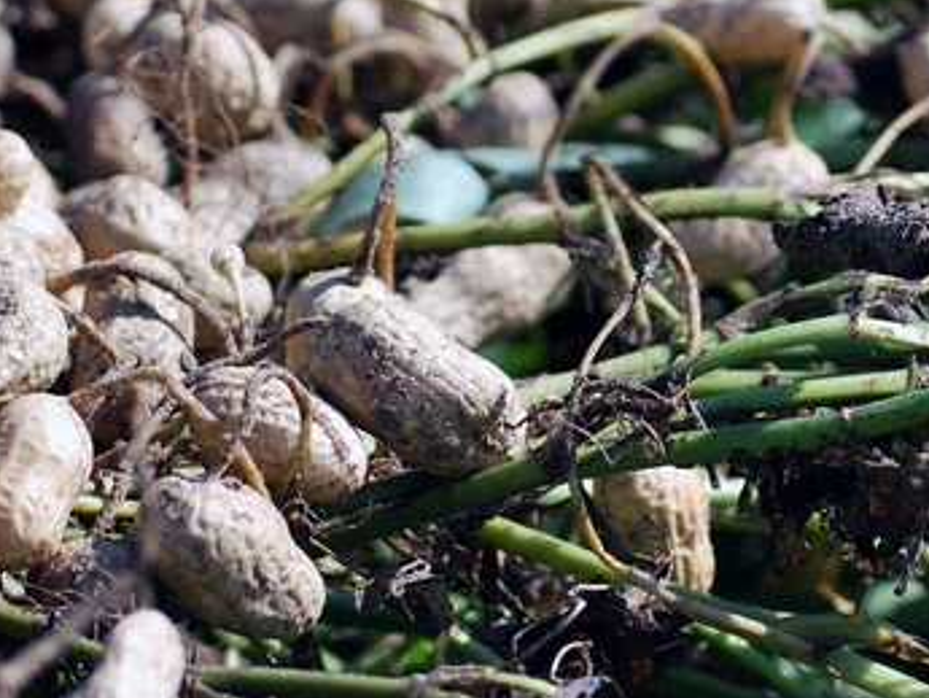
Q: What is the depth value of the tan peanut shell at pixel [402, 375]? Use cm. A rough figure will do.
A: ~44 centimetres
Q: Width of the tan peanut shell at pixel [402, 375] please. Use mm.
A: ~17 millimetres
